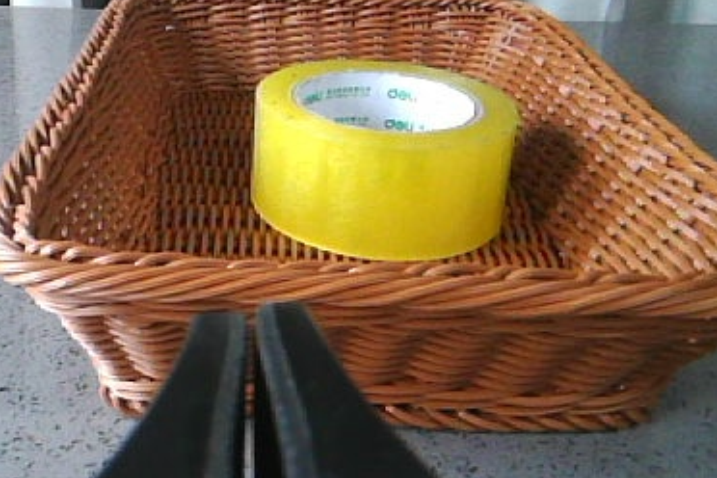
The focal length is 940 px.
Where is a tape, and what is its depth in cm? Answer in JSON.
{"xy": [378, 157], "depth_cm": 35.6}
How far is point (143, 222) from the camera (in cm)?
39.3
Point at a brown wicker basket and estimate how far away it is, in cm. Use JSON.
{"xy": [637, 253], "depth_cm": 34.2}
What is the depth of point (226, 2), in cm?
55.0
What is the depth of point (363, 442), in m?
0.079
